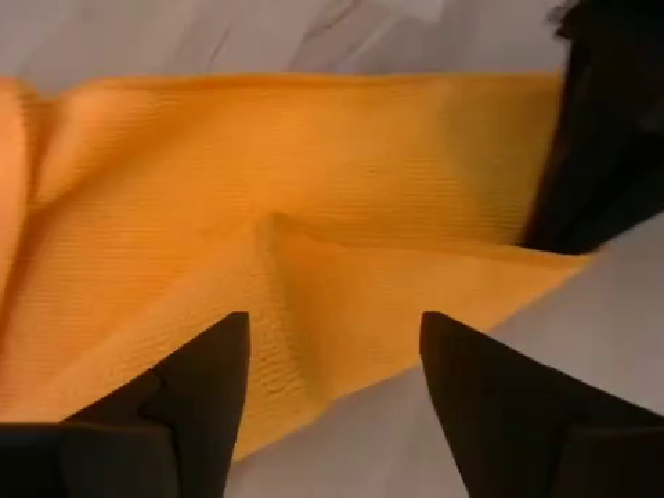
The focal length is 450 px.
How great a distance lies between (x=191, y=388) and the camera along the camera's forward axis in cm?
6.5

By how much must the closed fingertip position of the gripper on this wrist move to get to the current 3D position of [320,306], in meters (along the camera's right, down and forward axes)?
(-0.007, 0.000, 0.044)

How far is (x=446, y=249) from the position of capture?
0.160 m

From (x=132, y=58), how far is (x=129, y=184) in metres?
0.055

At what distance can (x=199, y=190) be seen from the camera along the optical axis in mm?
161

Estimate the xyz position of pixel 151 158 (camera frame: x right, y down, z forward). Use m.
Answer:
(-0.067, -0.034, 0.162)

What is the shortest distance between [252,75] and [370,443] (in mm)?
136

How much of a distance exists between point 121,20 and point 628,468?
0.692 feet

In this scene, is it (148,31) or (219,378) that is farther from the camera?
(148,31)

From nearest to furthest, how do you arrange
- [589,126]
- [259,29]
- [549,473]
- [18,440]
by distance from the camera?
[18,440], [549,473], [589,126], [259,29]

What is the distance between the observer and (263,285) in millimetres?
147

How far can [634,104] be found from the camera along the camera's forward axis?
0.419ft

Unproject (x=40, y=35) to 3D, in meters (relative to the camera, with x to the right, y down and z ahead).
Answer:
(-0.120, -0.088, 0.175)

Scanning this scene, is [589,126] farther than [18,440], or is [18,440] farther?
[589,126]

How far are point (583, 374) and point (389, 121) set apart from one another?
0.111 meters

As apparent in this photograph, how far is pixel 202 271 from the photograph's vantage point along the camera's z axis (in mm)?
152

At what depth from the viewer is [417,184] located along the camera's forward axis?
0.167 m

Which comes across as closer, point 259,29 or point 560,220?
point 560,220

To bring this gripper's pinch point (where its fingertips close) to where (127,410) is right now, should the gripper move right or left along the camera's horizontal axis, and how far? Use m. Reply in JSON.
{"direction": "left", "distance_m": 0.030}

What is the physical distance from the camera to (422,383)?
0.496 feet

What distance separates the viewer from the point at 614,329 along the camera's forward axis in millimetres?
160

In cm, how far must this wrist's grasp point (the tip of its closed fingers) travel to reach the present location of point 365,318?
4.5

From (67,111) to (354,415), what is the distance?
147mm

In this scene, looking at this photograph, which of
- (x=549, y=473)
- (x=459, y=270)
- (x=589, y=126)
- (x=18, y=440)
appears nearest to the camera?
(x=18, y=440)

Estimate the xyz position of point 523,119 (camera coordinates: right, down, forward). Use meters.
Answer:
(0.072, -0.049, 0.174)

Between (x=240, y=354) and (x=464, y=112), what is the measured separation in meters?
0.130

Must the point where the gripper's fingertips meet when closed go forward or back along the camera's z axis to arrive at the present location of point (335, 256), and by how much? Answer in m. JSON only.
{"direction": "forward", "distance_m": 0.048}
